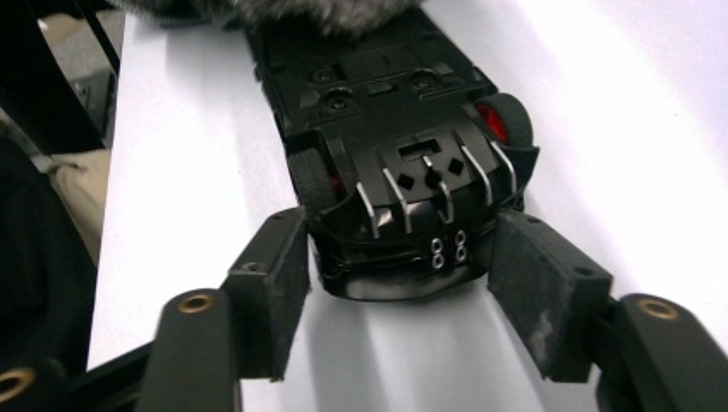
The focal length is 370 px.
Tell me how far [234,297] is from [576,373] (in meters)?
0.063

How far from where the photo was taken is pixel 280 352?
2.76 inches

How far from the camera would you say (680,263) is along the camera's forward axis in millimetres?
117

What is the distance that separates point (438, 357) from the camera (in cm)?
10.9

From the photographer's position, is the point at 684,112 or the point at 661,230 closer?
the point at 661,230

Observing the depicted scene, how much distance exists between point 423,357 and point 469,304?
0.072 ft

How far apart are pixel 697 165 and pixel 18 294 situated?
32.6cm

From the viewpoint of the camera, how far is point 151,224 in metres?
0.140

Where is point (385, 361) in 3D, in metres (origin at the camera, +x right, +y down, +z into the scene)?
(0.006, 0.046, 0.110)

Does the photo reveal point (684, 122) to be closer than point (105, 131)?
Yes

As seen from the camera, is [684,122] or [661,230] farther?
[684,122]

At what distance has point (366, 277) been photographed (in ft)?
0.302

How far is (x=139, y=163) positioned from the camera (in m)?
0.155

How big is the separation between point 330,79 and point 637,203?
0.370 feet

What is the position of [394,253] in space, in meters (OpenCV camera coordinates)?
(0.007, 0.011, 0.089)

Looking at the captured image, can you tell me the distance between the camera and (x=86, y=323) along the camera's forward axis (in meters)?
0.203

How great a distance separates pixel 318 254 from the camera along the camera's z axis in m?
0.094

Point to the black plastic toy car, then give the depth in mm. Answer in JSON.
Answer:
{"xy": [395, 155], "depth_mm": 92}
